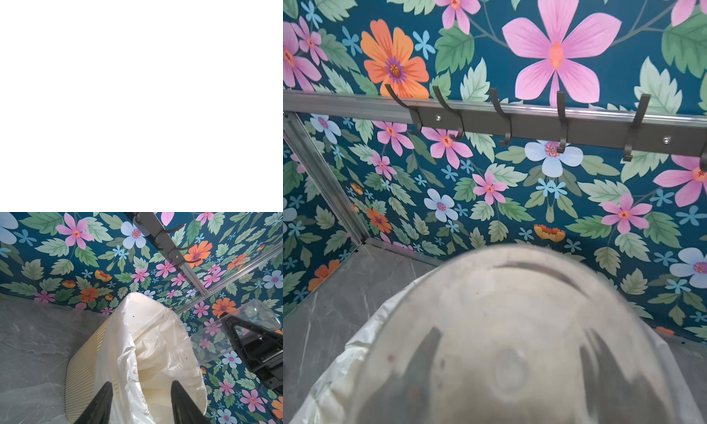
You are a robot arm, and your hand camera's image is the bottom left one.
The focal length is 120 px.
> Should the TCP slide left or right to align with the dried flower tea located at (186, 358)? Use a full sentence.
Aligning the TCP with the dried flower tea located at (186, 358) requires a shift to the right.
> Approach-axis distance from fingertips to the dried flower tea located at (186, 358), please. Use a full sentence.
Along where the gripper points, the separation between its tips and the dried flower tea located at (186, 358) is 0.191 meters.
